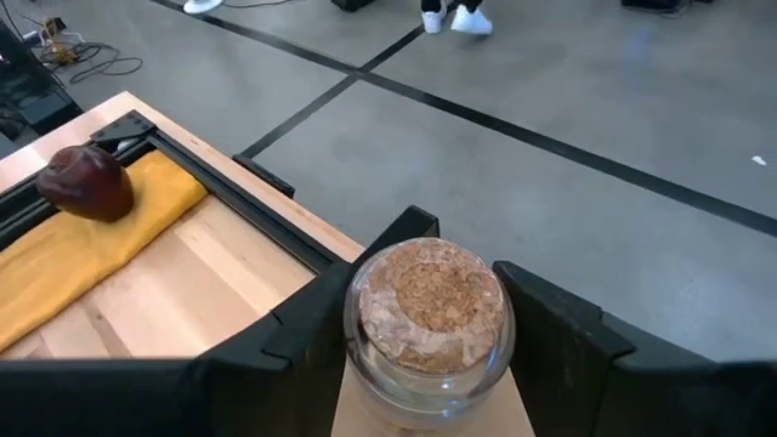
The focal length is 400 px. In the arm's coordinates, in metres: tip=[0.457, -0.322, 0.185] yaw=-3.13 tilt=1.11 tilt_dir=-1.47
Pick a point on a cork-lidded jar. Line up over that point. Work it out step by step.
Cork-lidded jar: at (427, 318)
Spot straight below the gripper: (426, 284)
Error right in the picture: about 0.002 m
Error up in the picture: about -0.023 m
Picture right, in the arm's axes = (cos(yaw), sin(yaw)) = (cos(-3.13), sin(-3.13)) = (-1.000, -0.012)
Picture up, in the arm's axes = (-sin(yaw), cos(yaw)) = (0.012, -1.000)
Move = error right * picture right + error up * picture up = 0.002 * (-1.000, -0.012) + (-0.023) * (0.012, -1.000) = (-0.002, 0.023) m
Goal = tip + move = (0.457, -0.322) + (-0.002, 0.023) = (0.455, -0.299) m
Distance to move = sqrt((-0.002)^2 + 0.023^2) = 0.023 m
Lined up before moving (within 0.02 m)? 0.023 >= 0.02, so no
